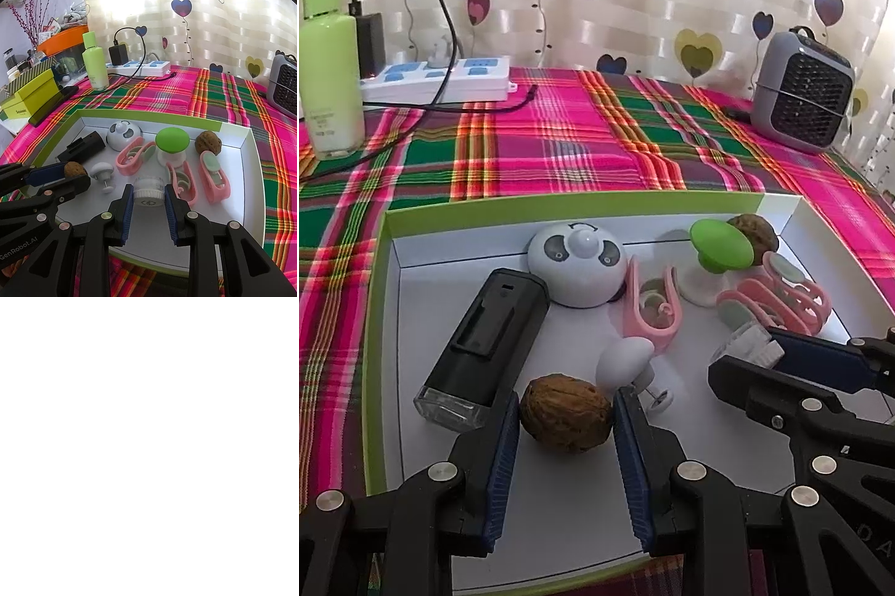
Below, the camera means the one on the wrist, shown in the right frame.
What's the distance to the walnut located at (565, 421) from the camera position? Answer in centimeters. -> Roughly 10.7 cm from the viewpoint.
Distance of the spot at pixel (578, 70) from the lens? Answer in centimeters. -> That's 41.0 cm.
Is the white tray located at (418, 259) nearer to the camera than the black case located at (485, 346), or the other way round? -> the black case
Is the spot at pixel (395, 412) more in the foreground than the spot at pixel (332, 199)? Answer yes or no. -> Yes.
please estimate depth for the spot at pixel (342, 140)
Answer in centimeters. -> Its depth is about 21.3 cm.
